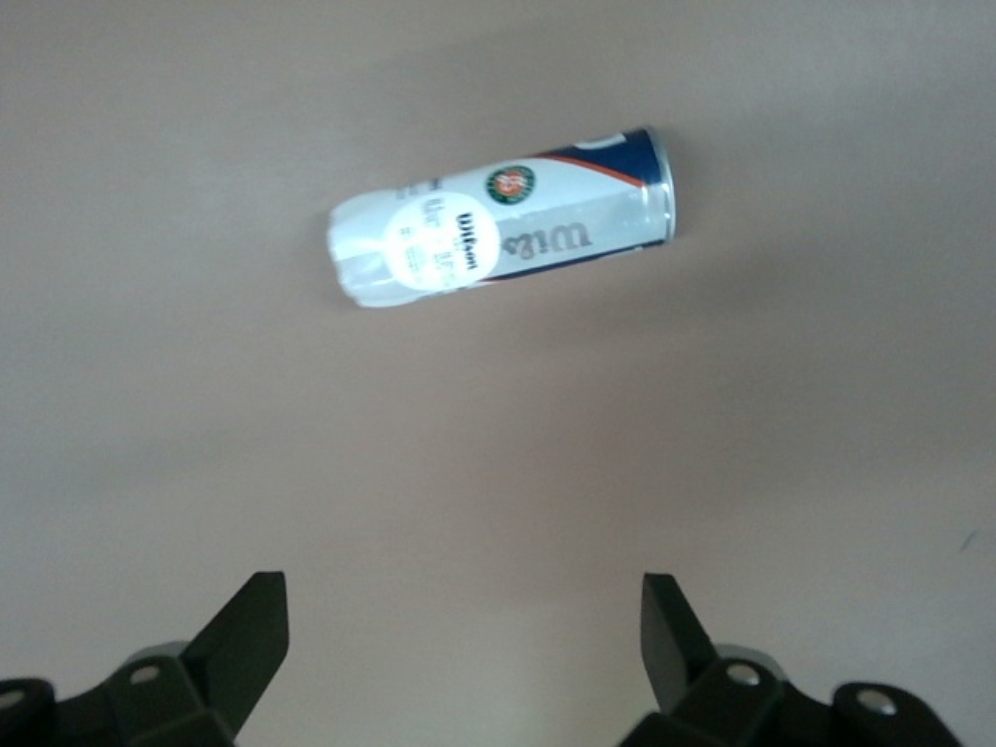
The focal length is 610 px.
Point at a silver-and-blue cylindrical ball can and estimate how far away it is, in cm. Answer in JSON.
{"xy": [501, 224], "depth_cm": 36.2}
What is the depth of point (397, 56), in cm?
39.7
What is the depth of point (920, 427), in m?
0.48
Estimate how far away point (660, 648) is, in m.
0.13
